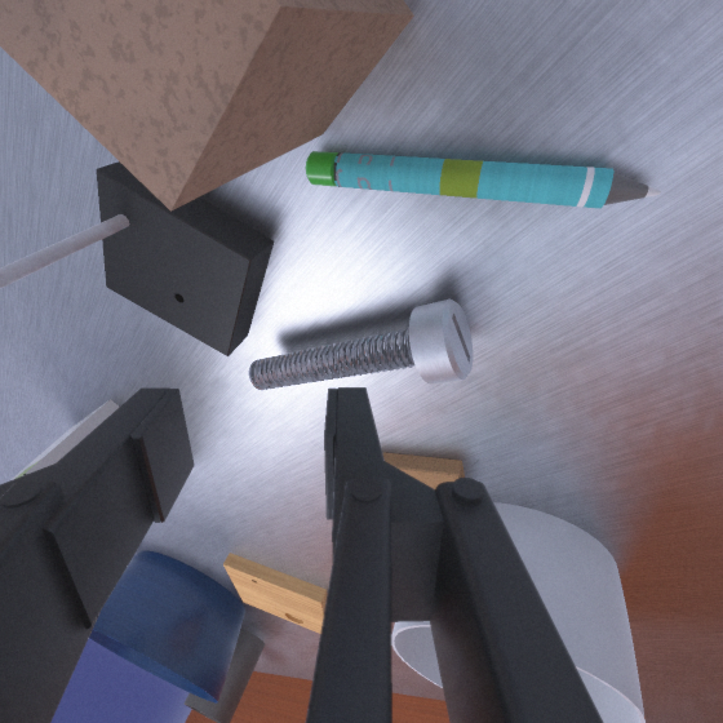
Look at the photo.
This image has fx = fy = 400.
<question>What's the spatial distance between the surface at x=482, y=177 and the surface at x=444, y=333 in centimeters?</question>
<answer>5 centimetres</answer>
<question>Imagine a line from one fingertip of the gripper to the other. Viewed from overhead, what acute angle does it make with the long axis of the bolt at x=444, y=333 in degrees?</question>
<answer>28°</answer>
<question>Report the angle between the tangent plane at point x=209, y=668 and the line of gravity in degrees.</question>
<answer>11°</answer>
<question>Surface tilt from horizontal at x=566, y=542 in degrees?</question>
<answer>86°</answer>
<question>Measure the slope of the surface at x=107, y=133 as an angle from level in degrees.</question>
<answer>0°</answer>
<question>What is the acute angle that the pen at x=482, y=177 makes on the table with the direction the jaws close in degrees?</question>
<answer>3°</answer>
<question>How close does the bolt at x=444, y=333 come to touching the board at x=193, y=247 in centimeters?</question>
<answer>1 centimetre</answer>
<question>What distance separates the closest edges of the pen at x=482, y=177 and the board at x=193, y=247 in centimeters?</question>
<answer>3 centimetres</answer>
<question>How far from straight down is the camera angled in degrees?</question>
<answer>44°</answer>
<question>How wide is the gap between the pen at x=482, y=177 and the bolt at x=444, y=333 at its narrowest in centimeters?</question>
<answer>3 centimetres</answer>
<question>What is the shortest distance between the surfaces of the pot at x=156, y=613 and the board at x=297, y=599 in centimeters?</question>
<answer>5 centimetres</answer>
